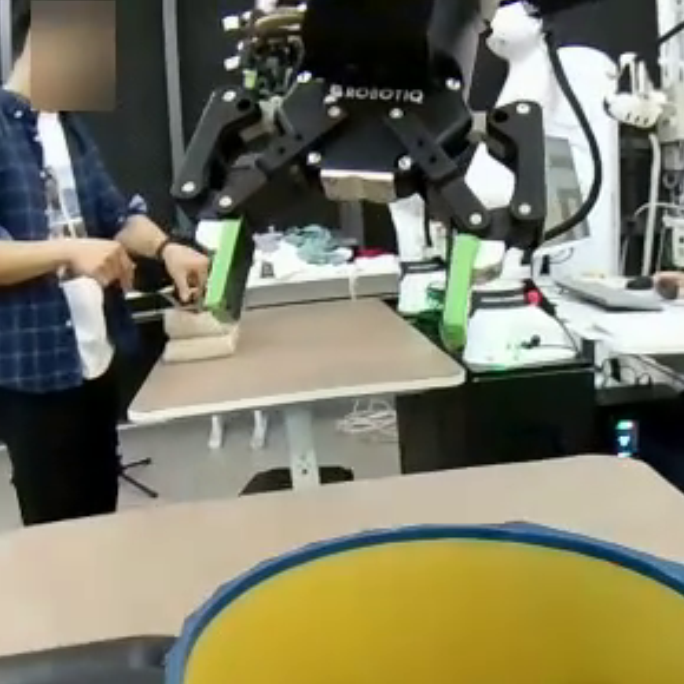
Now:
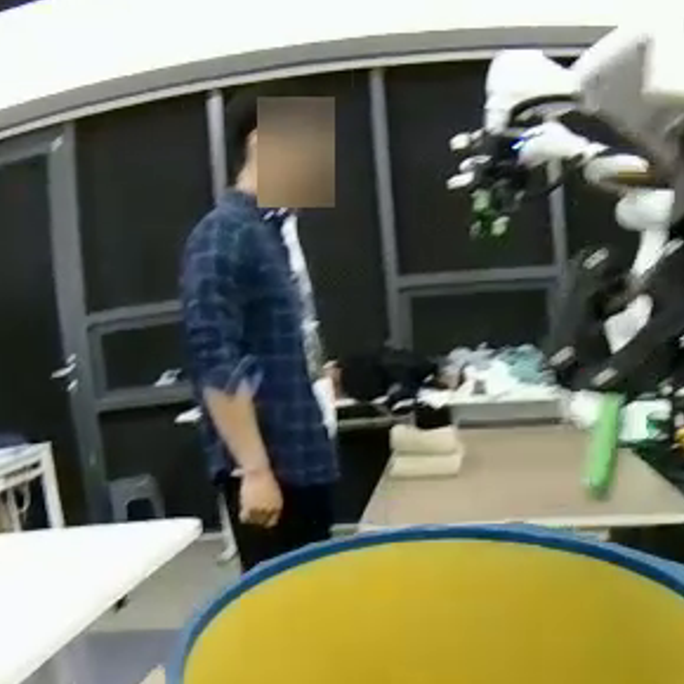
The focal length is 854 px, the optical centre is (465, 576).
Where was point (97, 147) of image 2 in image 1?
out of view
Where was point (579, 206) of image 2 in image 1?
hidden
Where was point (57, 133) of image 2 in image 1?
out of view
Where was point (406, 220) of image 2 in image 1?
[192, 109]
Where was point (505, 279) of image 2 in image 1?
hidden
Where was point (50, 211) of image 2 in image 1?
out of view
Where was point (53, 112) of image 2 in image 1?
out of view
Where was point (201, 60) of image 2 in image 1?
out of view
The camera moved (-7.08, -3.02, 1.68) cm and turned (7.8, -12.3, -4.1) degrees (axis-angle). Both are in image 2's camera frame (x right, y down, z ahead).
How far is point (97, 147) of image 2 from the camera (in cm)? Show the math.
Match in image 1: out of view, so can't triangulate
Estimated depth ≈ 409.6 cm
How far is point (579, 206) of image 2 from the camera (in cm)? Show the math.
Match in image 1: hidden, so can't triangulate
Estimated depth ≈ 417.3 cm
